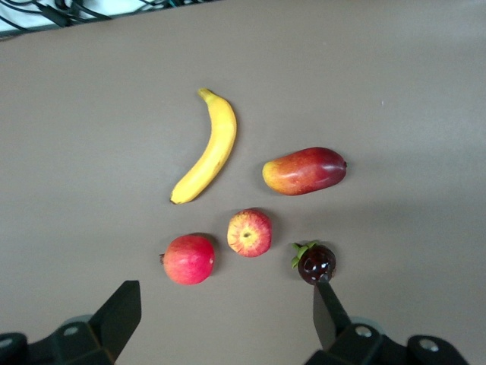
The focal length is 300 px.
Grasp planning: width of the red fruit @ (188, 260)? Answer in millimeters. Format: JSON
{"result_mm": 79}
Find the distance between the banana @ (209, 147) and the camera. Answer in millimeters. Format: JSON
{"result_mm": 454}
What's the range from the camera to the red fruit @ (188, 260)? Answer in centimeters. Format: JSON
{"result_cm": 43.7}
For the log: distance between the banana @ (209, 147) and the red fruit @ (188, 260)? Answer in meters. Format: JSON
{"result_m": 0.172}
